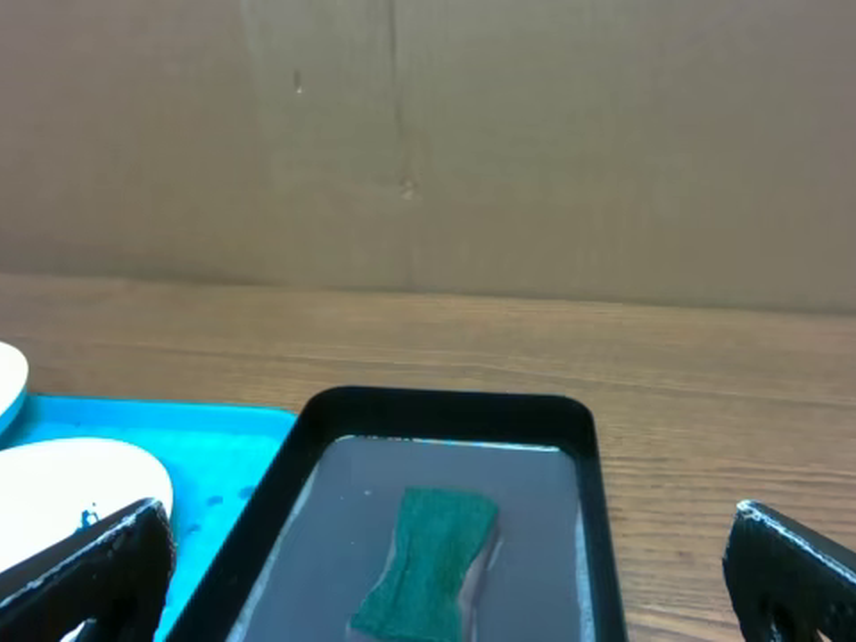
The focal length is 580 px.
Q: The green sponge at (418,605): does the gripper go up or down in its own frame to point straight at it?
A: Down
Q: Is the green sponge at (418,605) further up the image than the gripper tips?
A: Nope
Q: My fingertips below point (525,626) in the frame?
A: Nope
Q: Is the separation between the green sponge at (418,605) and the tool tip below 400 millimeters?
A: Yep
